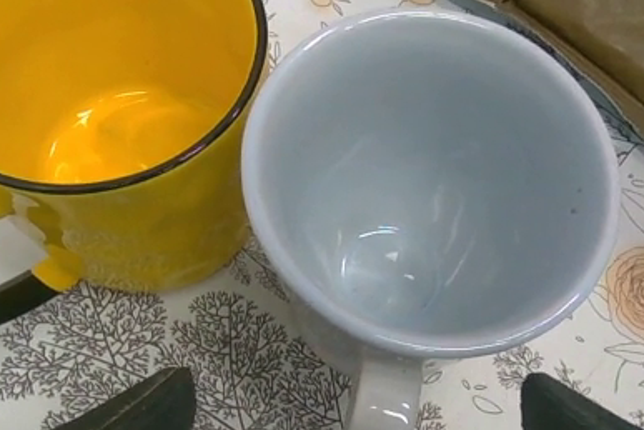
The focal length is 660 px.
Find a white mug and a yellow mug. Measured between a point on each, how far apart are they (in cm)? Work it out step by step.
White mug: at (425, 187), depth: about 19.3 cm
Yellow mug: at (75, 69), depth: about 21.3 cm
Gap in the image plane: about 12.1 cm
Depth gap = 21.3 - 19.3 = 2.0 cm
Distance = sqrt(gap in the image plane^2 + depth gap^2) = sqrt(12.1^2 + 2.0^2) = 12.3 cm
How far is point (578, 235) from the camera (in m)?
0.149
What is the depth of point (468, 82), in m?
0.163
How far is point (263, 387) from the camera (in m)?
0.222
